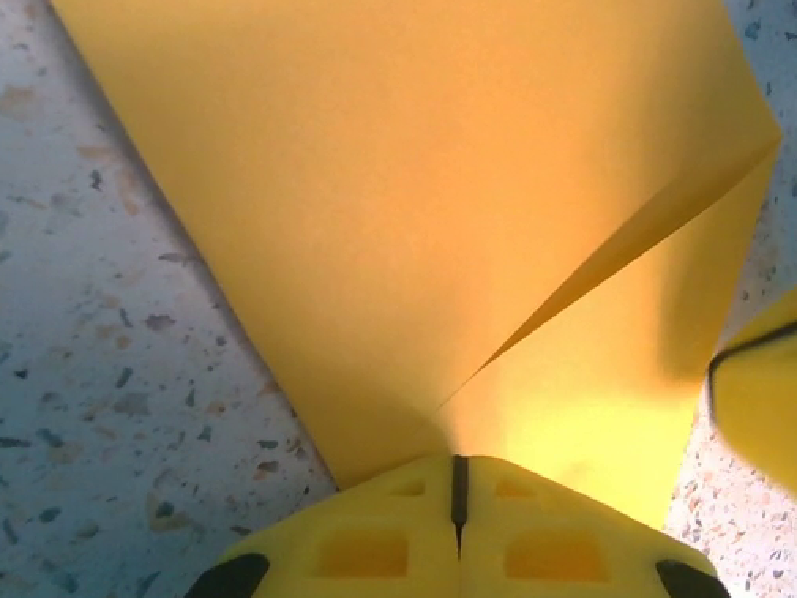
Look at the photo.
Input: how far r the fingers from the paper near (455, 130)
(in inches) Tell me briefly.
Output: About 2.1 inches straight-line.
